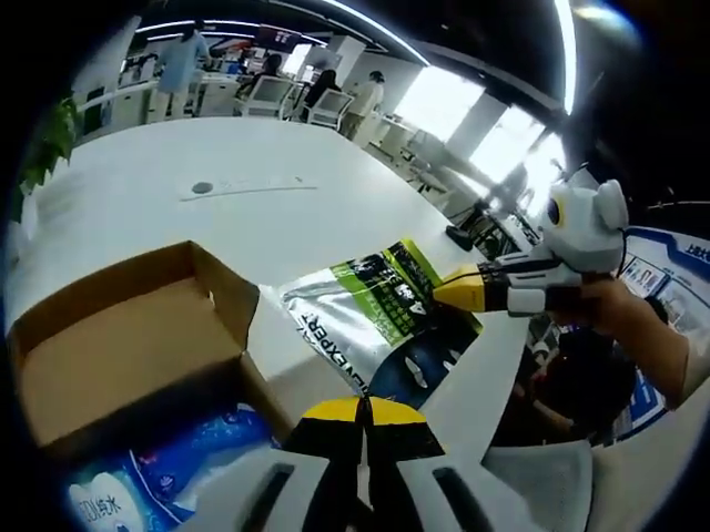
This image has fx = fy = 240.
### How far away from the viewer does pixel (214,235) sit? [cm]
~26.5 centimeters.

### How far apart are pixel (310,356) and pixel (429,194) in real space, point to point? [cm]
~289.7 centimeters.

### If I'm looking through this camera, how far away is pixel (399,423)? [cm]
~7.7 centimeters.

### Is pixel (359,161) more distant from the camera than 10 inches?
Yes.

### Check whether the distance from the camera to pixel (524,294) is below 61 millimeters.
No.

